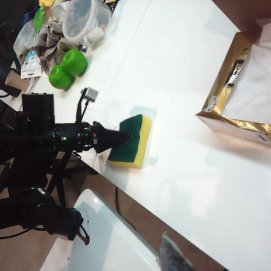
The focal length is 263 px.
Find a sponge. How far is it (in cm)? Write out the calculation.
Pixel: (131, 141)
Edge pixels: (123, 166), (139, 114)
Size in the image = √((139 − 123)² + (166 − 114)²) = 54 px
True size ≈ 11.0 cm
Distance = focal length × true size / size in the image = 263 × 11.0 / 54 = 53.6 cm
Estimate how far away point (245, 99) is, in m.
0.33
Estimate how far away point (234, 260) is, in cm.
32.9
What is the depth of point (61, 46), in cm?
92.5
